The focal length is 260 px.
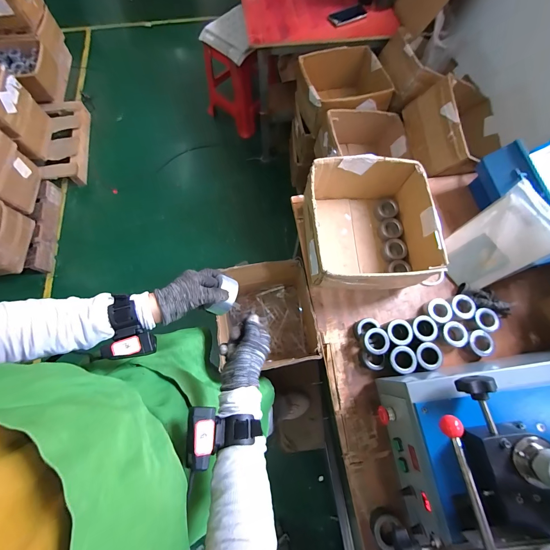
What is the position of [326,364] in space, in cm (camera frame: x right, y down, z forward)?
(14.5, 25.0, 72.7)

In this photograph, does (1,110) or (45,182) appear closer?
(1,110)

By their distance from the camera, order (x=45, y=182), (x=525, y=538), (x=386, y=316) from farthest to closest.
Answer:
(x=45, y=182), (x=386, y=316), (x=525, y=538)

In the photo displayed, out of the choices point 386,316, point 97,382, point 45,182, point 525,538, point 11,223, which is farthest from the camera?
point 45,182

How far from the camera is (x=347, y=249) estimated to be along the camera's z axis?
0.811m

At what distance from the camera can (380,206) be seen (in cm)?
84.5

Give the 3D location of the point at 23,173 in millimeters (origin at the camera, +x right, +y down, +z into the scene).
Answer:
(-1278, -514, 1319)

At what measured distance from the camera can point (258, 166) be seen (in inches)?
66.03

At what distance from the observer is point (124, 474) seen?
21.3 cm

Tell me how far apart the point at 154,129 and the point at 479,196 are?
6.060 feet

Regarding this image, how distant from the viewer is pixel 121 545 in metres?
0.185

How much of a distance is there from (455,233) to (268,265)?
0.578 m

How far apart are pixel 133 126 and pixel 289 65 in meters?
1.162

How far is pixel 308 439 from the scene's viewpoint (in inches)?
46.93

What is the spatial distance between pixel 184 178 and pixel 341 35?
3.658 feet

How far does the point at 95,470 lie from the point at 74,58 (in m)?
2.582

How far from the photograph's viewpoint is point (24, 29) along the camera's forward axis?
140.5 cm

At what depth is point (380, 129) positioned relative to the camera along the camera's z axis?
1080mm

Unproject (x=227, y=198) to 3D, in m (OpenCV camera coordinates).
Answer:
(-0.307, -0.496, 1.679)

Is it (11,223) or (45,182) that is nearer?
(11,223)

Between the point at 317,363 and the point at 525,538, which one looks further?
the point at 317,363

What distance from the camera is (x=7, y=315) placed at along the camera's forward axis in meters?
0.326

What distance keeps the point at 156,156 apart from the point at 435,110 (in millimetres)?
1550
